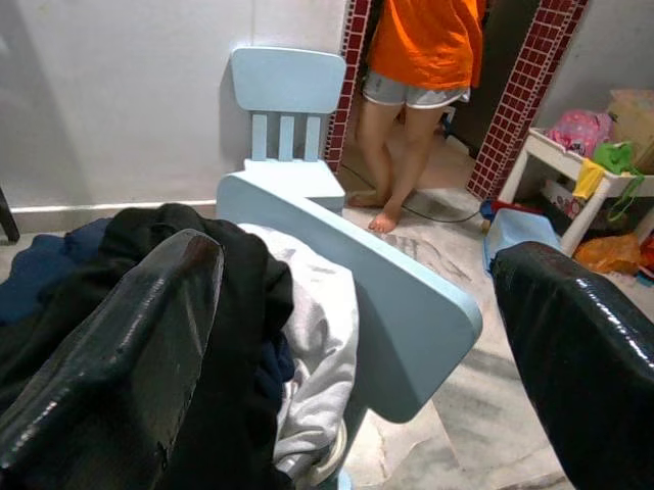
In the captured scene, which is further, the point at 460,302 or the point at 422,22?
the point at 422,22

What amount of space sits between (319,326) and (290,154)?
3.698 ft

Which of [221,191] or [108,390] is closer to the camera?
[108,390]

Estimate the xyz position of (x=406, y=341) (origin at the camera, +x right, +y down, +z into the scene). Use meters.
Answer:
(0.087, 0.107, 0.433)

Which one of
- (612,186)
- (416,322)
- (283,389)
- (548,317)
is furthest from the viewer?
(612,186)

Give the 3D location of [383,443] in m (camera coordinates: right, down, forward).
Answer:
(0.140, 0.478, 0.959)

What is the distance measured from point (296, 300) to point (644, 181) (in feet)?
5.784

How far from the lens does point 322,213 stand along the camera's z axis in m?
0.478

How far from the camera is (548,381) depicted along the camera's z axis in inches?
3.10

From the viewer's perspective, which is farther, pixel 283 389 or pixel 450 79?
pixel 450 79

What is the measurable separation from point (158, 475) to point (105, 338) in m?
0.032

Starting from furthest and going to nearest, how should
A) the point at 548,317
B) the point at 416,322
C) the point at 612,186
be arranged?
the point at 612,186 → the point at 416,322 → the point at 548,317

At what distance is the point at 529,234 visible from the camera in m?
1.530

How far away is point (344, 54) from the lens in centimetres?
136.8

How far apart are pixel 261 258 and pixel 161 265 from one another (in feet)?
0.695

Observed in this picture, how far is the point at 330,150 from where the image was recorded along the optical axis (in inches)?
60.76

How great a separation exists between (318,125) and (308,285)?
1.088 m

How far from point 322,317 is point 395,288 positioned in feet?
0.288

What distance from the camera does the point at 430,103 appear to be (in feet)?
4.592

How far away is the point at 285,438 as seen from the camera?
1.030 ft

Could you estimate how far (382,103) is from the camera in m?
1.463

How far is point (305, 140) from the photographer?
1.443m

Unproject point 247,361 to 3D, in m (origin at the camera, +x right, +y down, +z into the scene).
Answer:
(-0.044, 0.070, 0.235)
